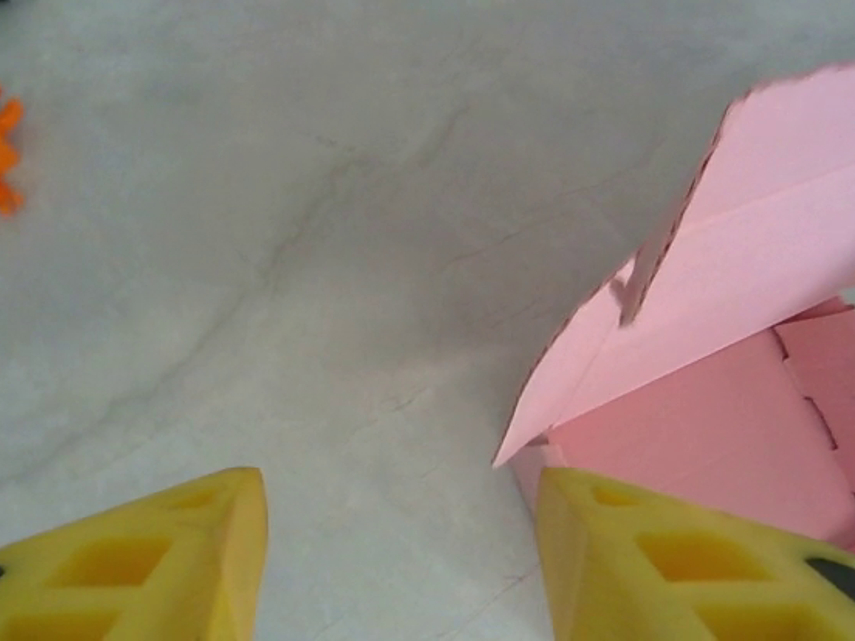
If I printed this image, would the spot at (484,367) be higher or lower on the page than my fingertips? Higher.
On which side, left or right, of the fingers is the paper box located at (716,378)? Right.
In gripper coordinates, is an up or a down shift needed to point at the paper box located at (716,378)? Down.
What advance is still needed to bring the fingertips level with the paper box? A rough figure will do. 15 cm.
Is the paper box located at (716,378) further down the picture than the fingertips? No.
